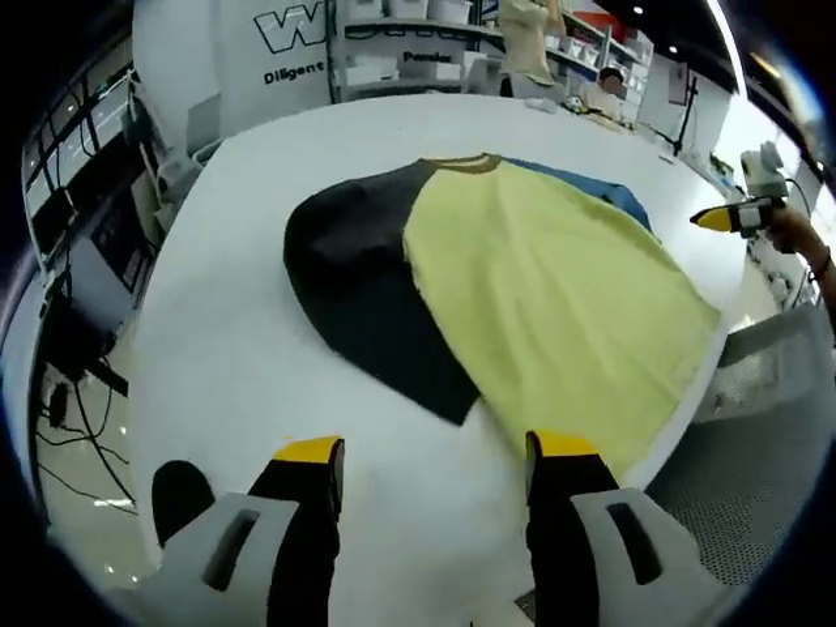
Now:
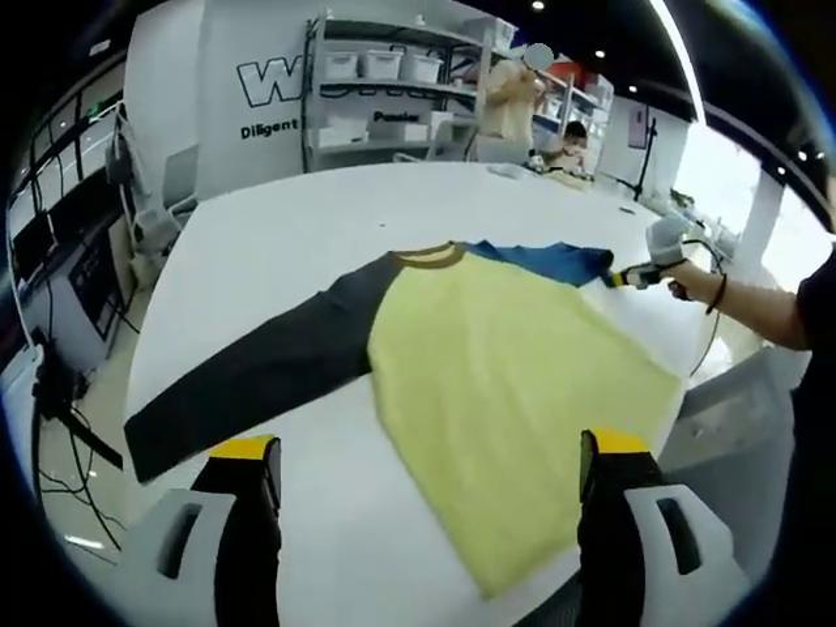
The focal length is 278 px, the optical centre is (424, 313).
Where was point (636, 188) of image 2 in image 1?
[676, 144]
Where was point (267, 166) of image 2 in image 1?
[292, 108]
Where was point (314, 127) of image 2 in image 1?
[340, 67]
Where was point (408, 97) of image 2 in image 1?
[438, 38]
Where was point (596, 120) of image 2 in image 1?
[635, 74]
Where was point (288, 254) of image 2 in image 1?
[315, 166]
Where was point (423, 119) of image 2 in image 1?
[455, 59]
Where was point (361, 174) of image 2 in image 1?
[392, 102]
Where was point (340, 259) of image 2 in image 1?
[370, 166]
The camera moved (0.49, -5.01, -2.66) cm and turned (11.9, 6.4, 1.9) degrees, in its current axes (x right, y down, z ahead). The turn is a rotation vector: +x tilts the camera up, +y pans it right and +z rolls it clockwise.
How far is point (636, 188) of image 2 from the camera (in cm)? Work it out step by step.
In image 1: (676, 144)
Lens distortion: too large to triangulate
Estimated depth: about 150.9 cm
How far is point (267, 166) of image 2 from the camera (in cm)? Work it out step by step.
In image 1: (292, 108)
Lens distortion: too large to triangulate
Estimated depth: about 191.2 cm
